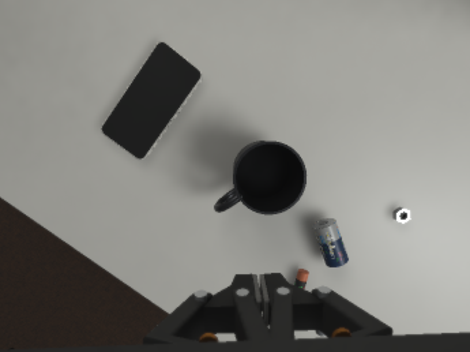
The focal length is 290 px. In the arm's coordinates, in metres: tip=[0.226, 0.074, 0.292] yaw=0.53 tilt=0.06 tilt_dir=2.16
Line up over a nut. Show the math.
Nut: at (405, 214)
Spot straight below the gripper: (240, 184)
Offset right in the picture ~ 0.237 m
Offset up in the picture ~ -0.049 m
Picture right, in the arm's axes = (cos(yaw), sin(yaw)) = (cos(0.53), sin(0.53)) = (0.863, 0.506)
Picture up, in the arm's axes = (-sin(yaw), cos(yaw)) = (-0.506, 0.863)
Move = offset right * picture right + offset up * picture up = 0.237 * (0.863, 0.506) + (-0.049) * (-0.506, 0.863) = (0.229, 0.078) m
Target = tip + move = (0.226, 0.074) + (0.229, 0.078) = (0.455, 0.152) m
Distance to move = sqrt(0.229**2 + 0.078**2) = 0.242 m
Lined up before moving (within 0.02 m)? 0.242 >= 0.02, so no
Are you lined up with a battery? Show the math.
Battery: at (330, 243)
Spot straight below the gripper: (240, 184)
Offset right in the picture ~ 0.119 m
Offset up in the picture ~ -0.079 m
Picture right, in the arm's axes = (cos(yaw), sin(yaw)) = (cos(0.53), sin(0.53)) = (0.863, 0.506)
Picture up, in the arm's axes = (-sin(yaw), cos(yaw)) = (-0.506, 0.863)
Move = offset right * picture right + offset up * picture up = 0.119 * (0.863, 0.506) + (-0.079) * (-0.506, 0.863) = (0.143, -0.008) m
Target = tip + move = (0.226, 0.074) + (0.143, -0.008) = (0.369, 0.066) m
Distance to move = sqrt(0.143**2 + (-0.008)**2) = 0.143 m
Lined up (within 0.02 m)? 0.143 >= 0.02, so no
